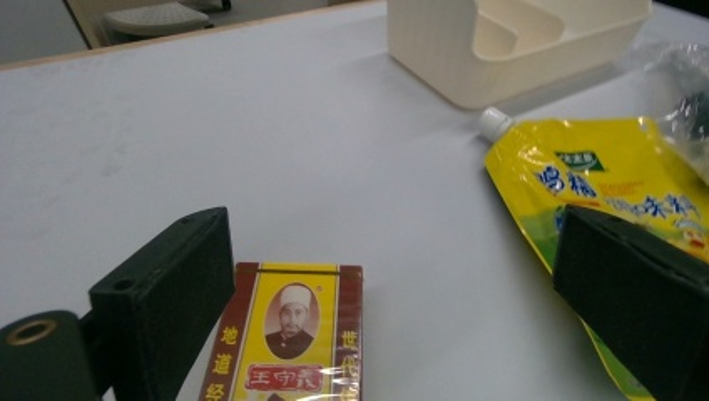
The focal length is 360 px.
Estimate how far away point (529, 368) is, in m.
0.16
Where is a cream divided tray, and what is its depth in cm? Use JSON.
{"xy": [489, 49], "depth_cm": 28.2}
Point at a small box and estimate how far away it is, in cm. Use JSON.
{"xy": [286, 351], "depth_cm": 13.9}
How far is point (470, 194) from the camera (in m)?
0.23
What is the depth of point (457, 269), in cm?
19.5
